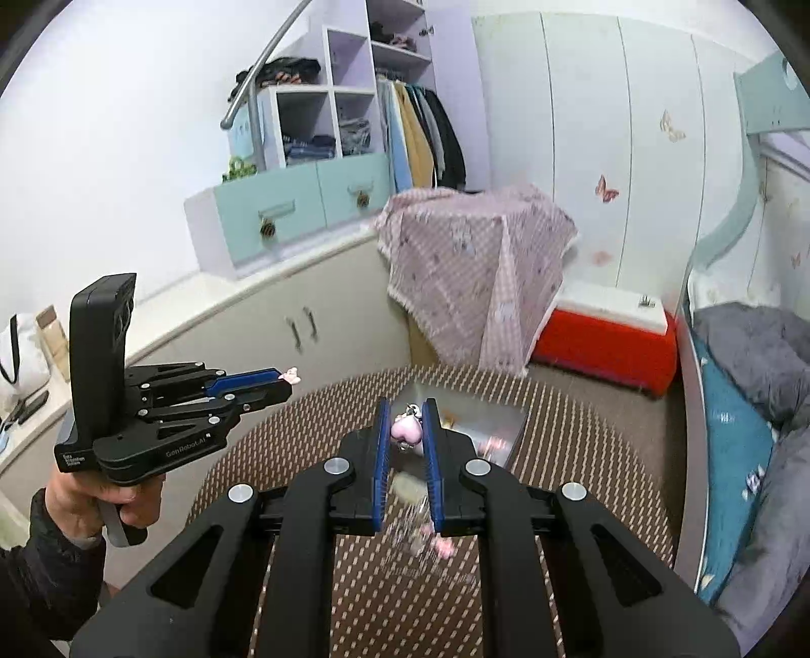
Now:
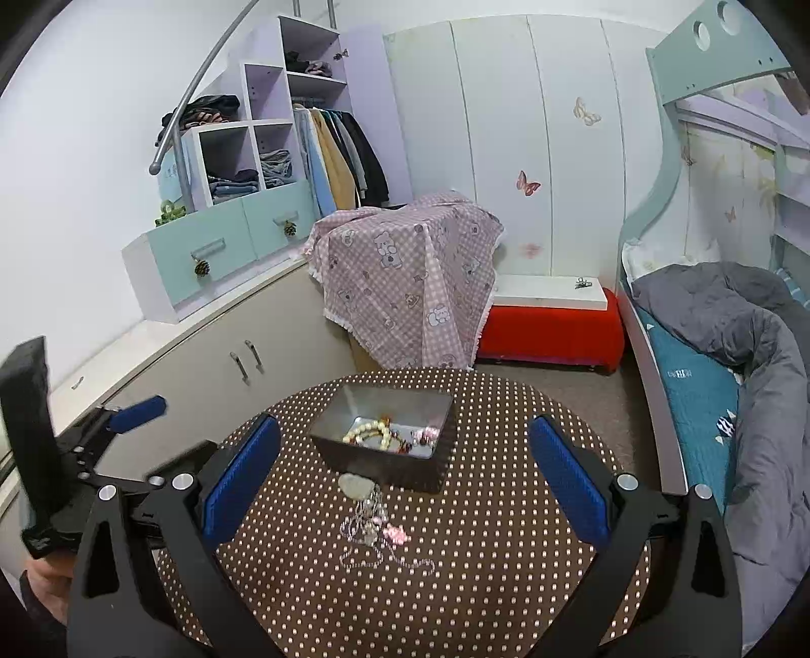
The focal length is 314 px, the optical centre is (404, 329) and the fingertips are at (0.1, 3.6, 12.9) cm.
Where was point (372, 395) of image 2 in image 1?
[441, 395]
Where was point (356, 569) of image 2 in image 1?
[396, 575]
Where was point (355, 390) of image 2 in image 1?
[424, 387]
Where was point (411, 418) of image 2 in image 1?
[475, 426]
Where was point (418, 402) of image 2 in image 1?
[485, 411]
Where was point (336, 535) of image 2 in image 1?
[381, 537]
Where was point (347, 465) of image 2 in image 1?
[403, 464]
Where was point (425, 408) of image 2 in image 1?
[491, 419]
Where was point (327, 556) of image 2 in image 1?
[369, 557]
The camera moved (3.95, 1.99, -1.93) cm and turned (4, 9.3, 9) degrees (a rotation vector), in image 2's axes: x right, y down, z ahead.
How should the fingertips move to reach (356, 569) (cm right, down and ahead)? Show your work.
In image 1: (396, 575)
Lens distortion: too large to triangulate
Depth by eye ≈ 22.8 cm
Right of the camera ≈ -4.5 cm
Down from the camera ≈ 22.6 cm
From the fingertips = (right, down, depth) − fingertips = (-4.5, 22.6, 22.8) − (0.1, 3.6, 12.9) = (-4.6, 19.0, 9.9) cm
Between the fingers? no
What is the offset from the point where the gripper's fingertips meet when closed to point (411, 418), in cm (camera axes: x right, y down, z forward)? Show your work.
In image 1: (475, 426)
Lens distortion: too large to triangulate
Depth by eye ≈ 37.9 cm
Right of the camera ≈ 0.9 cm
Down from the camera ≈ 11.0 cm
From the fingertips = (right, down, depth) − fingertips = (0.9, 11.0, 37.9) − (0.1, 3.6, 12.9) = (0.8, 7.4, 25.0) cm
Between the fingers? no
